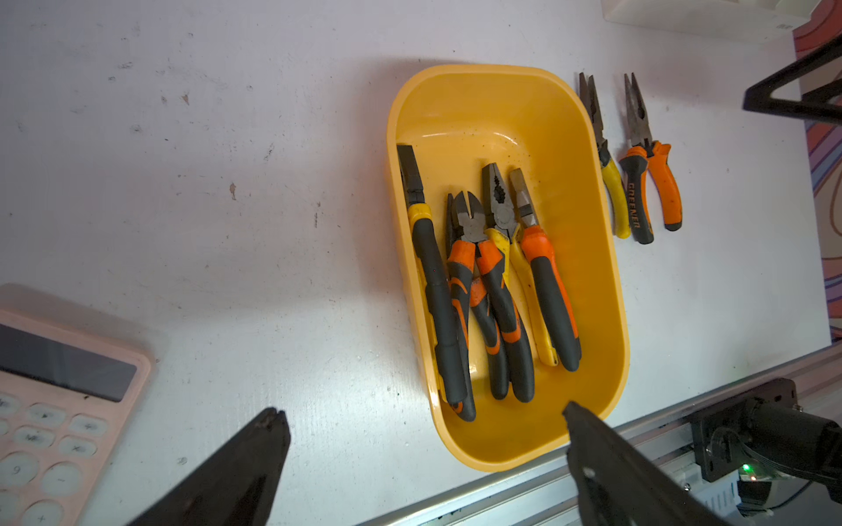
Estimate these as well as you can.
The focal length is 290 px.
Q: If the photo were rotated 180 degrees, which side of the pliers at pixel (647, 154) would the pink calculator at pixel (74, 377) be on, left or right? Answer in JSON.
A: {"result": "right"}
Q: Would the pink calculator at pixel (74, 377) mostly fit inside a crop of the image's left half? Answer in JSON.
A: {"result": "yes"}
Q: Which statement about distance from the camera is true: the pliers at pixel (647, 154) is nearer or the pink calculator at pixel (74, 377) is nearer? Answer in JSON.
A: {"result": "the pink calculator is nearer"}
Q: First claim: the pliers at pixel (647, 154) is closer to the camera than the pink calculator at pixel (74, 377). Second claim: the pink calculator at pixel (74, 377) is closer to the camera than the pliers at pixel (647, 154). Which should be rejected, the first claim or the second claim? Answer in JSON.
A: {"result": "the first claim"}
